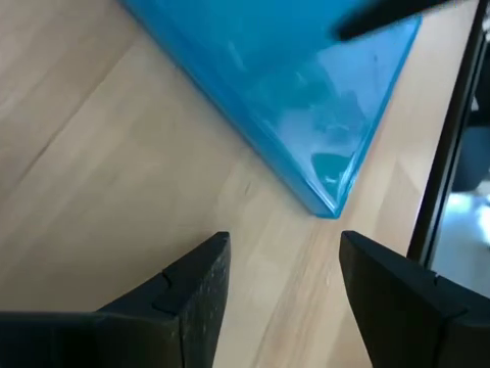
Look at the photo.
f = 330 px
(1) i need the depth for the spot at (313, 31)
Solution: 138mm.
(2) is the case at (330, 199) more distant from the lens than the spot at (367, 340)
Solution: Yes.
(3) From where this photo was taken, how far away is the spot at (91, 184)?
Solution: 86mm.
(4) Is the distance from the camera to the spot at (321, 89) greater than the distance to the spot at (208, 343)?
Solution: Yes.
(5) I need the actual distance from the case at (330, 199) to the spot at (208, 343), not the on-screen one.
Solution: 81mm.
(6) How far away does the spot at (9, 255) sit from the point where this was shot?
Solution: 73mm.
